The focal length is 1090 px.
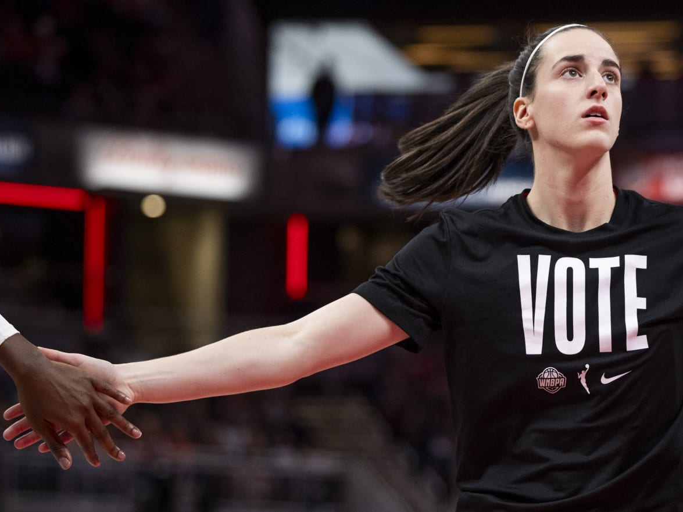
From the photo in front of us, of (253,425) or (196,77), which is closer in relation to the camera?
(253,425)

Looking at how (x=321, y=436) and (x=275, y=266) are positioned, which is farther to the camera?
(x=275, y=266)

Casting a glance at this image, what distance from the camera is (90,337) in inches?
594

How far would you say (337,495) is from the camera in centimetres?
1179

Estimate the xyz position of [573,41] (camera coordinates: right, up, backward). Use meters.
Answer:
(0.56, 0.51, -2.59)

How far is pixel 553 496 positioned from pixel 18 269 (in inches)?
639

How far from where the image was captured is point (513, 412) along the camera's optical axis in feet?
7.95

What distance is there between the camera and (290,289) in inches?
852

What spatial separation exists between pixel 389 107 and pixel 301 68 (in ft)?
6.52

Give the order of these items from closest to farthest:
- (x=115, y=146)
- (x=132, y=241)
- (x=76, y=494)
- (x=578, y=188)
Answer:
1. (x=578, y=188)
2. (x=76, y=494)
3. (x=115, y=146)
4. (x=132, y=241)

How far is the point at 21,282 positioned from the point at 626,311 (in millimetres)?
15385

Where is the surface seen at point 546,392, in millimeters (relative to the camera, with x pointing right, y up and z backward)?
(453, -302, -2398)

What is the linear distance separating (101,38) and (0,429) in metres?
8.36

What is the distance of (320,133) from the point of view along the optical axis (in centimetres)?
1920

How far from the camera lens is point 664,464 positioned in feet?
7.67

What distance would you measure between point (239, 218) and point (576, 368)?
18332 millimetres

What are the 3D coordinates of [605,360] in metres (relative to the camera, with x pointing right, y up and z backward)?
(0.58, -0.23, -2.38)

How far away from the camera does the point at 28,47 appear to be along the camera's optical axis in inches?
673

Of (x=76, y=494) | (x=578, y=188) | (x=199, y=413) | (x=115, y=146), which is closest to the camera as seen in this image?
(x=578, y=188)

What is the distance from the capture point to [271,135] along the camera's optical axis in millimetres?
19411

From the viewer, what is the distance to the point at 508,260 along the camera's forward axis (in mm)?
2516

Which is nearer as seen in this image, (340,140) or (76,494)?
(76,494)

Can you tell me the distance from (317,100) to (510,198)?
16466 mm
